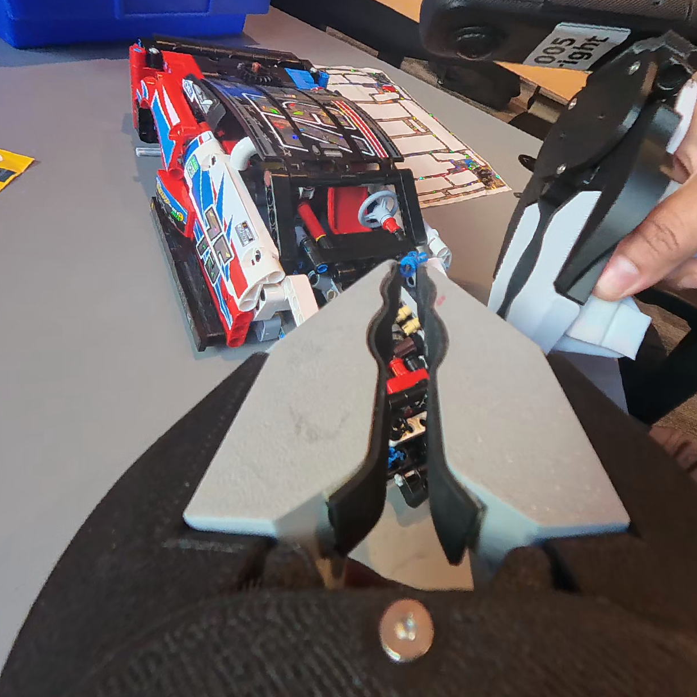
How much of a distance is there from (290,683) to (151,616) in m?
0.021

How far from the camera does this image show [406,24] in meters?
0.460

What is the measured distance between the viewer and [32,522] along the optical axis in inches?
6.37

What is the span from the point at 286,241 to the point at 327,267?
2.0 cm

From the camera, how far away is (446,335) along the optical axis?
0.323 feet

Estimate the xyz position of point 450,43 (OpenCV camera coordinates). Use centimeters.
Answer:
(4.2, -12.5, 17.3)

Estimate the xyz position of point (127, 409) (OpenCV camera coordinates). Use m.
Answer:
(-0.081, 0.021, 0.189)

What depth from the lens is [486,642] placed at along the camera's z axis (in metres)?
0.050

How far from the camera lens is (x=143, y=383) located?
0.196 metres

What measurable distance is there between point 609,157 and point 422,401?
122mm

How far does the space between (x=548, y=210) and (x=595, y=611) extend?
0.188m

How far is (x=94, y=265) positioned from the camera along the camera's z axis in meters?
0.223

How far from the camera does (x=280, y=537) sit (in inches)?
2.65

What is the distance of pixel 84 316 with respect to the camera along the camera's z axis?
20.7 cm

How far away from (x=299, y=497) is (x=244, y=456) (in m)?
0.013

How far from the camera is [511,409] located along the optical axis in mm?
80

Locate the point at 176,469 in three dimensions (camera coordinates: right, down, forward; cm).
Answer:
(-2.6, 1.8, 7.8)
